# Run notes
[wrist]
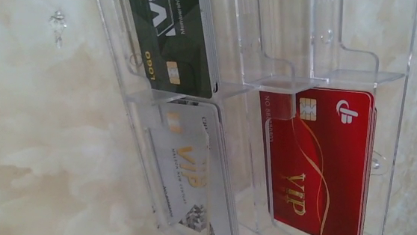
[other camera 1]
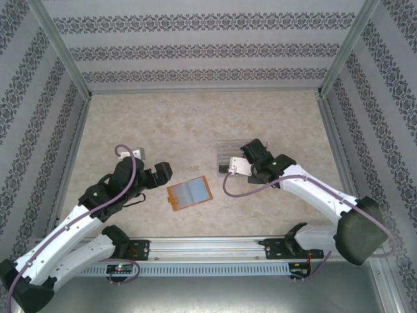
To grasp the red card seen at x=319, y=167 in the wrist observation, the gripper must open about 5.2 cm.
